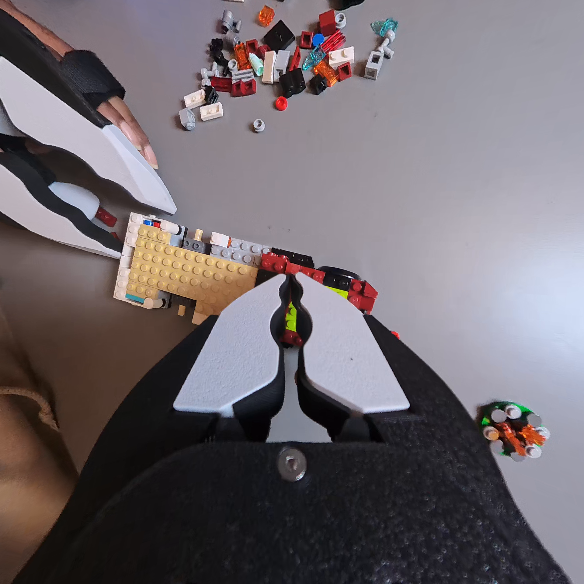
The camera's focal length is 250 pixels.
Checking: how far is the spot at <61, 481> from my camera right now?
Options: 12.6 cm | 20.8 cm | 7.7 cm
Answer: 20.8 cm
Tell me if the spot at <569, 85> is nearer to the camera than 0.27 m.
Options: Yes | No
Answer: Yes
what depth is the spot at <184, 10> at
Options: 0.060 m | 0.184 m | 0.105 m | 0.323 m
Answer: 0.184 m
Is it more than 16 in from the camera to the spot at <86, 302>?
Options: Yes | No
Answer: No
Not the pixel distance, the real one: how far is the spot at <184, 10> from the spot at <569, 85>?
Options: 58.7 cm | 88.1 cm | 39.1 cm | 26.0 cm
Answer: 26.0 cm
